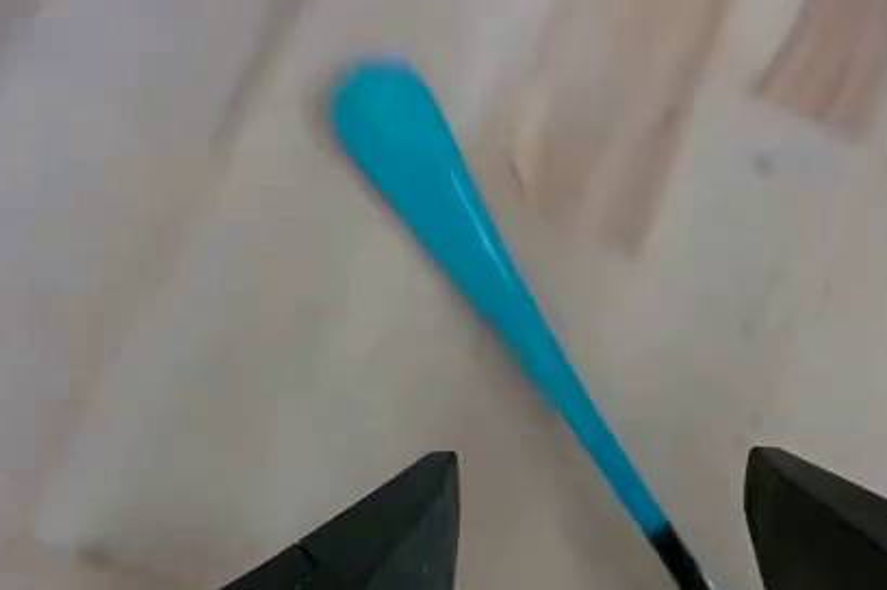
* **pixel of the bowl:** not found
* **measured fingertip distance to the handle near 502,276:** 5.6 cm
